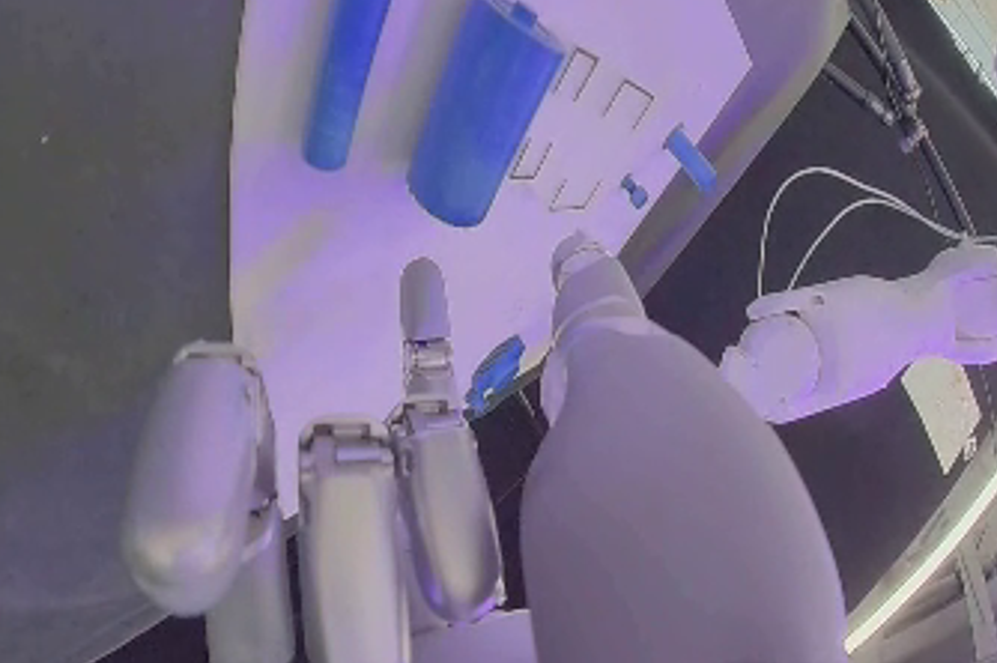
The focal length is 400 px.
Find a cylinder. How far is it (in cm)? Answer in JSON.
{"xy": [502, 61], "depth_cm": 10.0}
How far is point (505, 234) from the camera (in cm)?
23.0
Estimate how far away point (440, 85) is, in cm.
11.3
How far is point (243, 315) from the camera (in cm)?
13.1
